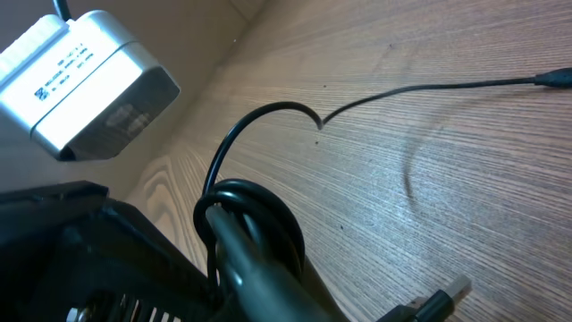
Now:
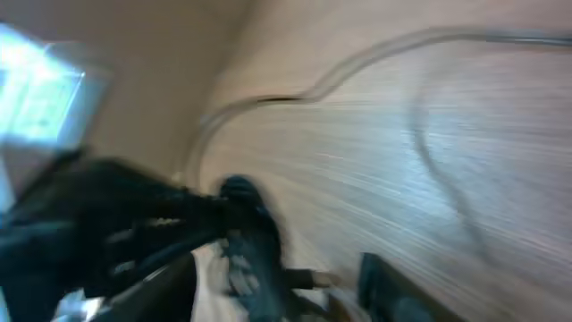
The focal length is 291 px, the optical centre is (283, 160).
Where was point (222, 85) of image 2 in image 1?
[226, 78]
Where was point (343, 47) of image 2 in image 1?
[368, 67]
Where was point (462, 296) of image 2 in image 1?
out of view
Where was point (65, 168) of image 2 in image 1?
moved
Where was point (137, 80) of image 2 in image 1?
hidden
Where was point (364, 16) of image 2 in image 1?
[394, 41]
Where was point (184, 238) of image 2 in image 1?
moved
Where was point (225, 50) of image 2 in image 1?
[233, 44]
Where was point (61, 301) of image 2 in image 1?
moved
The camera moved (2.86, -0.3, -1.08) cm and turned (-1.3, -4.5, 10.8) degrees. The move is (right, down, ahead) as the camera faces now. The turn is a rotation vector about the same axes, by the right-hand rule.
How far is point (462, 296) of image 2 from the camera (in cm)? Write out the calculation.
Same point in image 1: out of view, so can't triangulate
Depth by eye ~ 13.9 cm
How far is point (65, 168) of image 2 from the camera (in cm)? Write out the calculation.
Same point in image 1: it moved, so can't triangulate
Depth by eye ~ 15.0 cm
